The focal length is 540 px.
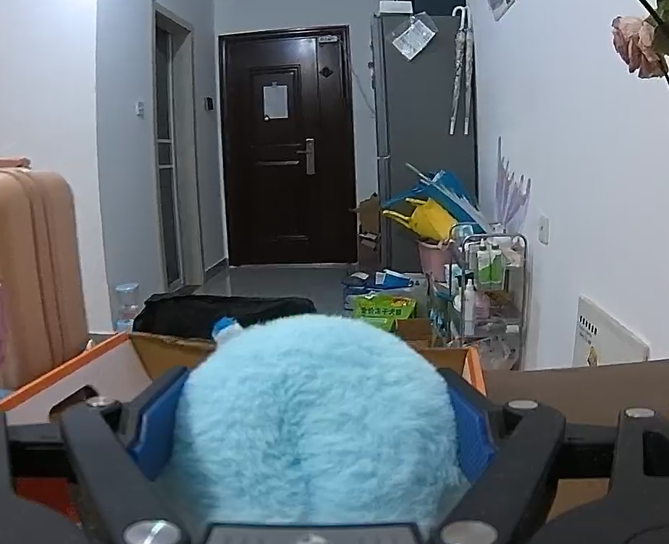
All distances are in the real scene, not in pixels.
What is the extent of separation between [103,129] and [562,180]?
2.24m

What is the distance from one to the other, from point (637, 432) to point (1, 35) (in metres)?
3.33

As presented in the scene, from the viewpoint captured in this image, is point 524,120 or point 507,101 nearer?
point 524,120

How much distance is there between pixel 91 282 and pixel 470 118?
2.25 m

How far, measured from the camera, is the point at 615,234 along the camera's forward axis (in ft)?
3.80

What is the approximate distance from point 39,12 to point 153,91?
3.246 feet

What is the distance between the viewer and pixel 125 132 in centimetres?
288.6

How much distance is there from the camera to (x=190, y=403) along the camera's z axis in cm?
10.9

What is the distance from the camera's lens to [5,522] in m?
0.05

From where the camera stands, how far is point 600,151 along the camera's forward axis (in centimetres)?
121.4

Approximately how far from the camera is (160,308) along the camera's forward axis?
1.31 meters

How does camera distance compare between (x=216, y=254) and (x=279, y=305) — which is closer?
(x=279, y=305)

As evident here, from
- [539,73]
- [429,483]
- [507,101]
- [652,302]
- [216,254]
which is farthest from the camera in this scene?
[216,254]

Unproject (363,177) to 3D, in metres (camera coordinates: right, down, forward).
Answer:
(0.254, -0.813, 4.598)

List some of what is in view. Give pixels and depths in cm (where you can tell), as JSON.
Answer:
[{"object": "box", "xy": [472, 366]}, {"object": "table", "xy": [602, 402], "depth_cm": 46.2}, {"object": "blue plush", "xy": [320, 402], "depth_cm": 10.9}]

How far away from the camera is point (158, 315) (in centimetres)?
130.7

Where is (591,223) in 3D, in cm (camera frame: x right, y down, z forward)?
(67.8, -12.2, 130.7)

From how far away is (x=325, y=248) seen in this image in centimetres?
477.1
